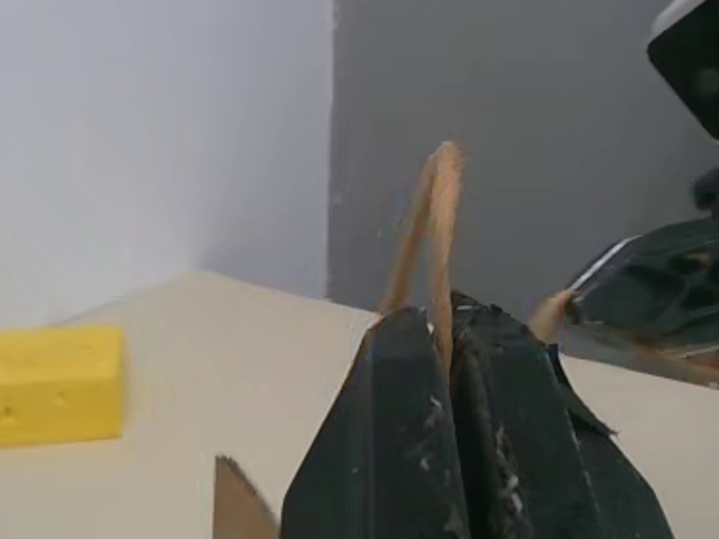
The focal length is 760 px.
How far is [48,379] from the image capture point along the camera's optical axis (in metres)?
0.516

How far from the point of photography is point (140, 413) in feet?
1.863

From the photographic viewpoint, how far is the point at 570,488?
0.062 m

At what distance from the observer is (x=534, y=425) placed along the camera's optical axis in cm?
6.7

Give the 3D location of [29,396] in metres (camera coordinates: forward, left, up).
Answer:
(0.513, 0.222, -0.086)

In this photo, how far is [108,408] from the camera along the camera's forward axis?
0.525m

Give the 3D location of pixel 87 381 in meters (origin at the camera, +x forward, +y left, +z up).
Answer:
(0.517, 0.184, -0.076)

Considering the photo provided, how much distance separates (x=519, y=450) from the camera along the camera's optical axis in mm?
64

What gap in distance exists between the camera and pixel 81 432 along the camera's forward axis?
52.5 cm

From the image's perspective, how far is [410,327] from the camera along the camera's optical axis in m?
0.083

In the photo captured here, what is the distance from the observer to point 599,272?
0.536 feet
